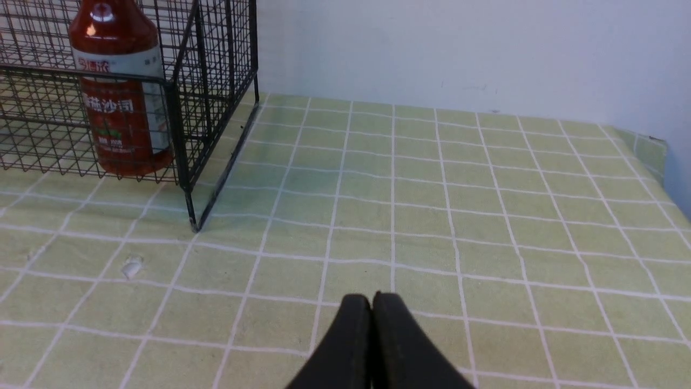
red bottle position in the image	(121,107)
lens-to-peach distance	not in view
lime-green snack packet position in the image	can't see any lime-green snack packet
